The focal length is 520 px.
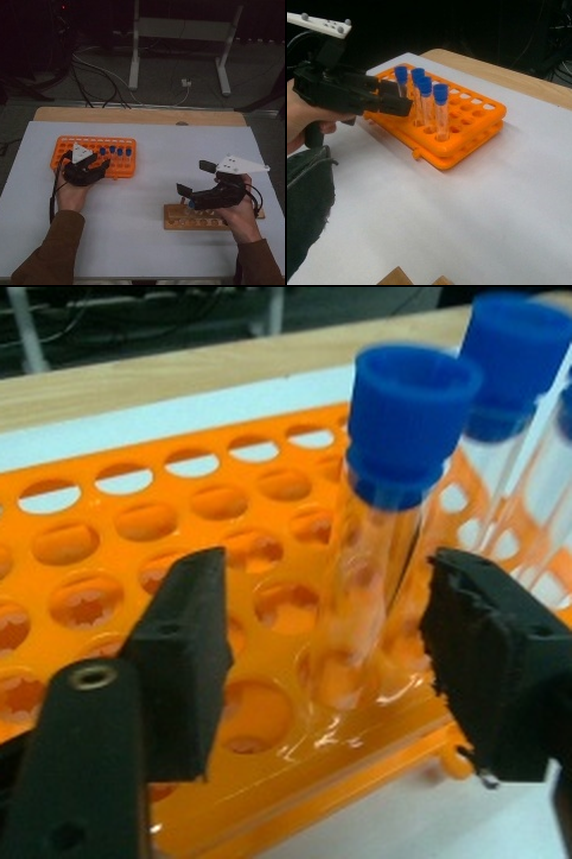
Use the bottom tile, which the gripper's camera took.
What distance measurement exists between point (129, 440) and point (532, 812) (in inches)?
8.98

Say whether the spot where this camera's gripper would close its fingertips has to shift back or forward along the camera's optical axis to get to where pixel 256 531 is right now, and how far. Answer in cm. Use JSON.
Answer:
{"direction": "forward", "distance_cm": 3.7}

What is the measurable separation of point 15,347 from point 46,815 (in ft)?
6.420

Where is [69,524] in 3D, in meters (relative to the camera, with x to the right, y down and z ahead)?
(-0.061, -0.014, 0.147)

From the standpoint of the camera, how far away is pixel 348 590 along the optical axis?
0.094 meters

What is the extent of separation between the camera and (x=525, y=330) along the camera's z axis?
74 millimetres

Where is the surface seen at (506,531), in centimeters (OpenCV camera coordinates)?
(4.8, -0.9, 11.4)

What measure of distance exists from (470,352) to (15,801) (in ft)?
0.271

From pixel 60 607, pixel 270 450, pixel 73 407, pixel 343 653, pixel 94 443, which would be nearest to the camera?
pixel 343 653

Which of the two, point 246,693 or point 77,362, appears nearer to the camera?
point 246,693

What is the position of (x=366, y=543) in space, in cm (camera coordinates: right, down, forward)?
(1.3, -0.5, 8.4)

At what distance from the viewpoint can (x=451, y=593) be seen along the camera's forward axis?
0.282 feet

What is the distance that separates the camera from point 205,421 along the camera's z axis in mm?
275

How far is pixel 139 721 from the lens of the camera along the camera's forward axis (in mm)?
61

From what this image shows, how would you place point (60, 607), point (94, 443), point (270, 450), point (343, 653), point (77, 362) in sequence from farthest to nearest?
point (77, 362)
point (94, 443)
point (270, 450)
point (60, 607)
point (343, 653)

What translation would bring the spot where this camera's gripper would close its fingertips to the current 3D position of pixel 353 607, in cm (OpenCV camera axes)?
(0.4, -0.1, -1.7)

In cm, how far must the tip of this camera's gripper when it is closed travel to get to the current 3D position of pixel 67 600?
6.6

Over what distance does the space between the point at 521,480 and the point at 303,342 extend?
1.086ft

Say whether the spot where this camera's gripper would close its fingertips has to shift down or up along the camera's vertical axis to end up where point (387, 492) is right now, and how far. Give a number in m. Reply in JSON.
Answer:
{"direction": "up", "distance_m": 0.019}

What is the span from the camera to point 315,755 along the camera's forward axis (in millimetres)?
108

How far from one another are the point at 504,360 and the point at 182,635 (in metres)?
0.061

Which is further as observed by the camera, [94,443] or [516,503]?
[94,443]

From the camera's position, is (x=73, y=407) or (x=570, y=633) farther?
(x=73, y=407)

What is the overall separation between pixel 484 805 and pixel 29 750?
5.30 inches

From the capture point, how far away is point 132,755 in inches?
2.18

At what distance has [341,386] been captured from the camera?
0.314m

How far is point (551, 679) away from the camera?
70mm
